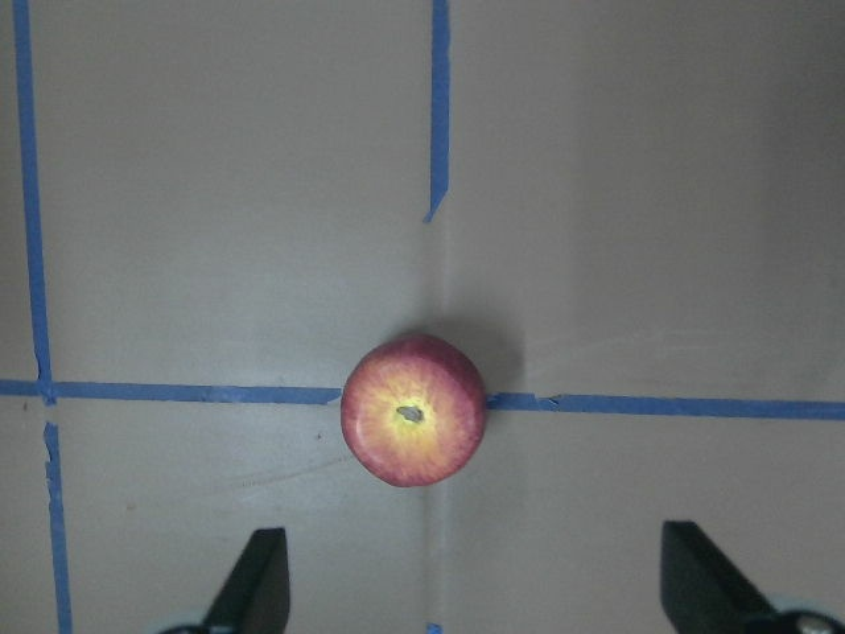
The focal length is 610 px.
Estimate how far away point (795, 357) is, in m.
0.322
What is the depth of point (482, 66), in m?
0.322
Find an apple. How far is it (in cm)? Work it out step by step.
Location: (412, 402)
Opposite edges: (413, 334), (413, 485)
Size in the image = 485 − 334 = 151 px
Real size ≈ 7.3 cm
Depth = focal length × real size ÷ size in the image = 610 × 7.3 ÷ 151 = 29.5 cm
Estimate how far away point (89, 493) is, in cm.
37.5
